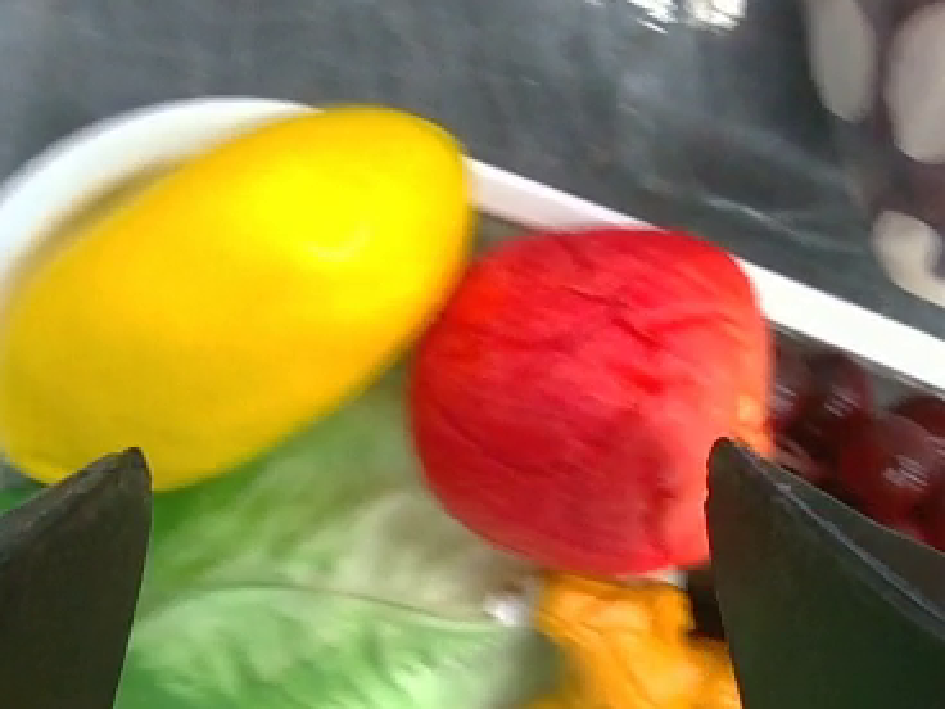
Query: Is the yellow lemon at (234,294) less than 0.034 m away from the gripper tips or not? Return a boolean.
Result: False
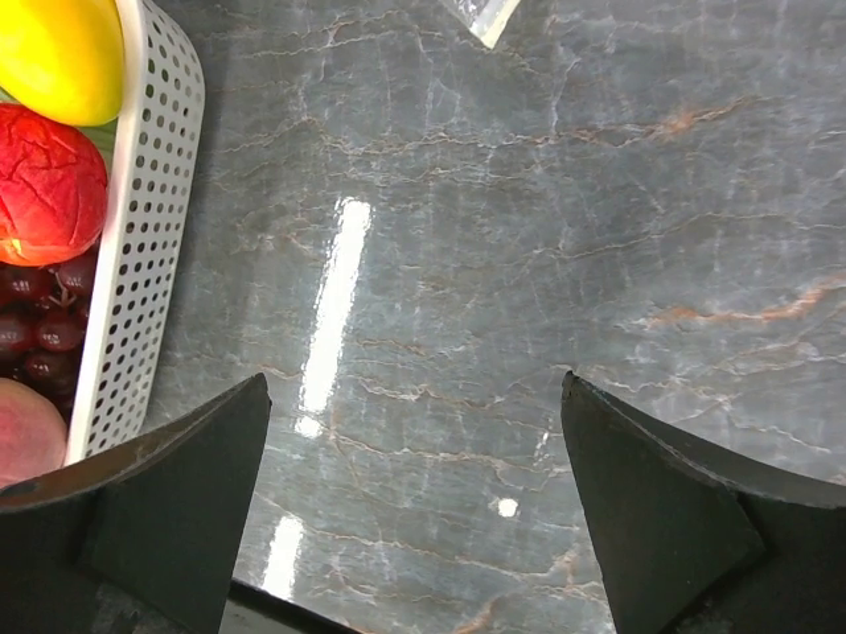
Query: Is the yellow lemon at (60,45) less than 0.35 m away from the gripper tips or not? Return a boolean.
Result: True
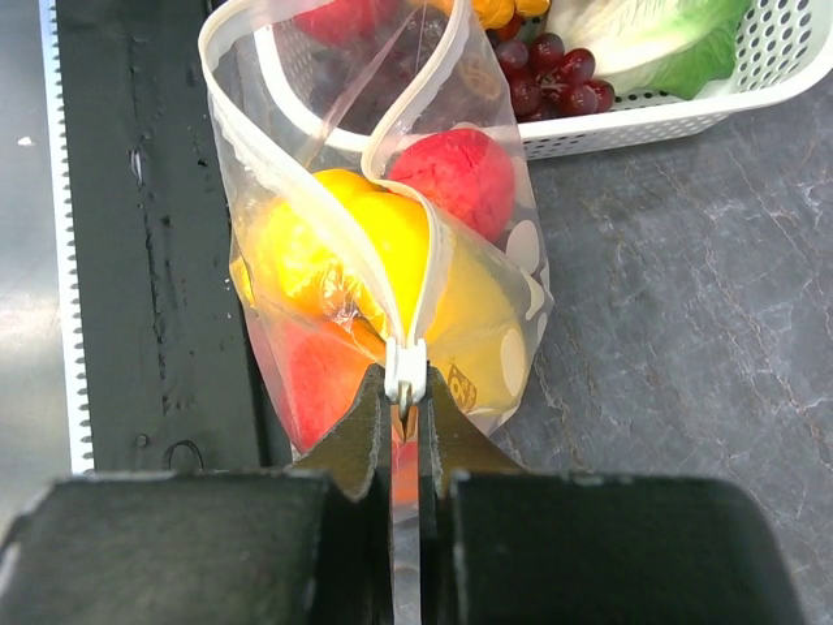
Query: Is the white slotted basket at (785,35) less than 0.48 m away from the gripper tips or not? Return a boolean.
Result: True
